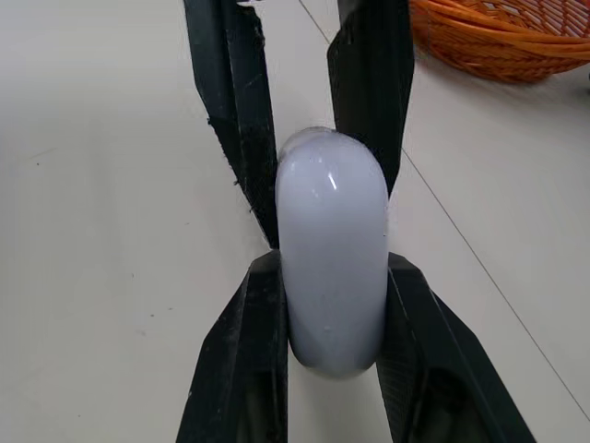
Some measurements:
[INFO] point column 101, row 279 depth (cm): 19.3
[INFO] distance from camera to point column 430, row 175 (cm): 28.5
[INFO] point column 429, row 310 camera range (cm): 6.5
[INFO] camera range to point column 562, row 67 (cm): 34.8
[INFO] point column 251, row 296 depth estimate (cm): 7.0
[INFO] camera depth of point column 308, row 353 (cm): 7.3
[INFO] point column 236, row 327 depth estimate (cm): 6.4
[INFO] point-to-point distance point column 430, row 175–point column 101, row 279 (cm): 24.0
